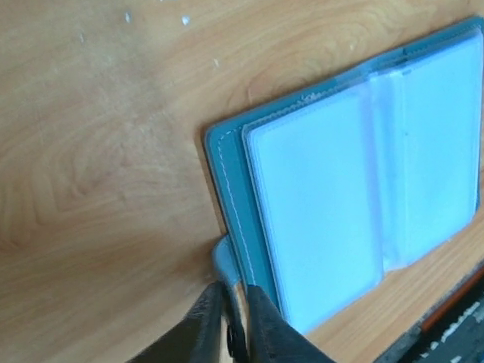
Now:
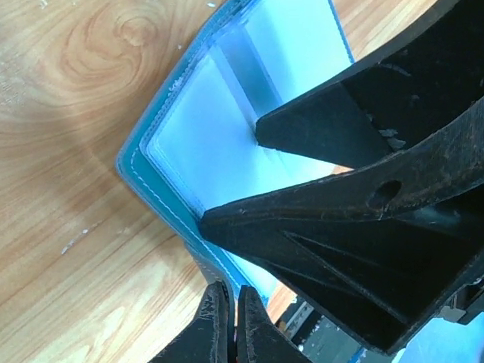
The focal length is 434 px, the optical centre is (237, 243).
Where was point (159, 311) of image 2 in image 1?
hidden
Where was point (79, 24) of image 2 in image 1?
[241, 85]
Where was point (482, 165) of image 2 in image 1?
moved
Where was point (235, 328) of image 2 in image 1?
on the gripper
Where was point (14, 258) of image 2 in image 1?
[144, 296]
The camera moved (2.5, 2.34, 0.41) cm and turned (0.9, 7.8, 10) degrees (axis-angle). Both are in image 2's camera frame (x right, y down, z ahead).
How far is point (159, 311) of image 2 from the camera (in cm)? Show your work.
Same point in image 1: hidden, so can't triangulate
Depth ~ 19.0 cm
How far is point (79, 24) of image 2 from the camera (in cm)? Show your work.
Same point in image 1: (241, 85)
Lens distortion: small
Without the rotation = (241, 85) rotated by (-0.9, -7.8, -10) degrees = (155, 98)
Parallax in x = 155 - 79 = 76 px
Pixels from centre = 155 - 237 = -82 px
Depth = (focal length * move right - pixels from centre * move ahead) / parallax = (434 * 2.5 - (-82) * 0.41) / 76 = (1085 - (-33.62)) / 76 = 1118.62 / 76 = 14.7 cm
